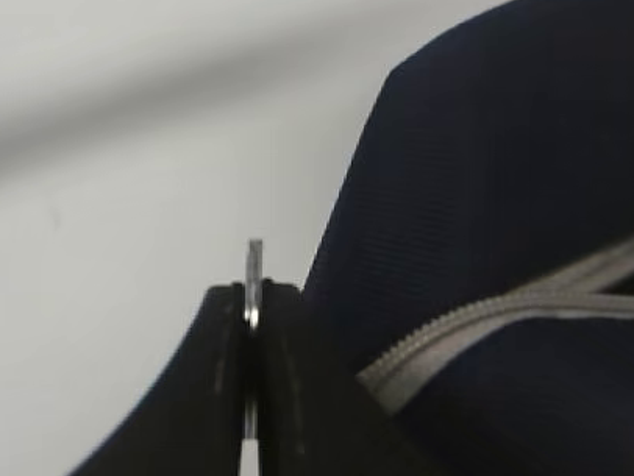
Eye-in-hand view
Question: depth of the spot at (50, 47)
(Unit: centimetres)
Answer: 54.6 cm

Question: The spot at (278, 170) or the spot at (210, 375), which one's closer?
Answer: The spot at (210, 375)

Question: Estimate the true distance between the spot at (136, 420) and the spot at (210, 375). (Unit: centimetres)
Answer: 1.1 cm

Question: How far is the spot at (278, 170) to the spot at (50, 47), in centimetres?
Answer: 22.9 cm

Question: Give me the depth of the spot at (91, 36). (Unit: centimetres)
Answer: 55.2 cm

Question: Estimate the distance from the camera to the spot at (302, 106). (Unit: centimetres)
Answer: 47.8 cm

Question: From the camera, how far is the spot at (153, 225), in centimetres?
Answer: 41.8 cm

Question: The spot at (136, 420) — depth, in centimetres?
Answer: 8.1 cm

